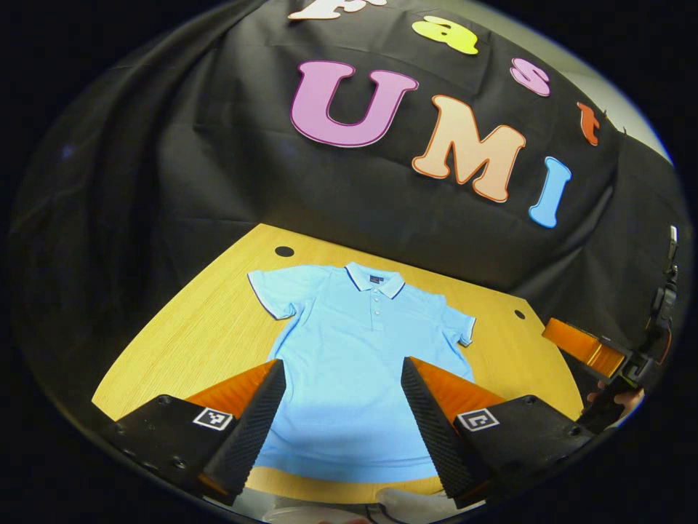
The distance between the lens and pixel (344, 204) is 62 centimetres.
The distance between the lens and the shirt at (354, 348) is 38 centimetres.
The distance between the lens and the table at (187, 327) is 30 centimetres.
The distance between the lens and pixel (435, 227) is 63 centimetres.
The distance between the lens and pixel (511, 119) is 40 centimetres.
The distance between the lens and pixel (227, 134) is 49 centimetres.
Measured in 3D, the distance from the table at (187, 327) to the shirt at (354, 348) is 29 centimetres.
